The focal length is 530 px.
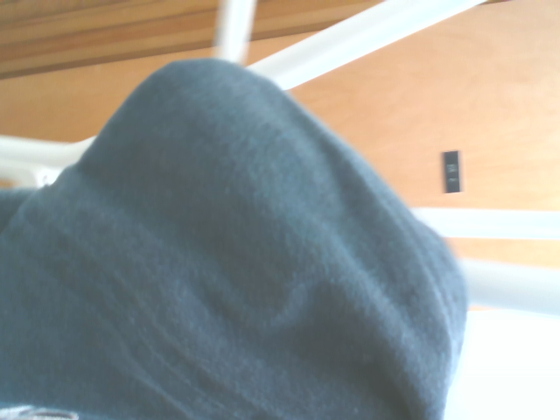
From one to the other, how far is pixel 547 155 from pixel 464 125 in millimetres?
253

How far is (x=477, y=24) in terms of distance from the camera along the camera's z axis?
145.6cm

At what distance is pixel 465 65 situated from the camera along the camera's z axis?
1.49m

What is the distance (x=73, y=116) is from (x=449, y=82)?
3.573ft

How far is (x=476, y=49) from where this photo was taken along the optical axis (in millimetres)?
1472

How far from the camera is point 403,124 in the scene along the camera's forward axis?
1549 millimetres

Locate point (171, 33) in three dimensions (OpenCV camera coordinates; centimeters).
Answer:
(-30.1, -46.9, 146.0)

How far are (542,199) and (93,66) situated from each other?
1.36m

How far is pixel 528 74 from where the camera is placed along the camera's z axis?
147.8 centimetres

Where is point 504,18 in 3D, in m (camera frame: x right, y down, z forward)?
(0.603, -0.504, 1.449)

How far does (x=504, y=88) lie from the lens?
149.5 cm

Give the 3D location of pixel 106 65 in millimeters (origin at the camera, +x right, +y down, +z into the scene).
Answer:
(-495, -397, 1515)

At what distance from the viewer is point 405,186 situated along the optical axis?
1600mm

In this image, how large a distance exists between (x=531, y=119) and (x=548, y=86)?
9.8 cm

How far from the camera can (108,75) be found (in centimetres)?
152.3

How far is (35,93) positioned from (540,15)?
4.710ft

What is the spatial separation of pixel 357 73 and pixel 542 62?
0.50 meters

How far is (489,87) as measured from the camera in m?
1.50
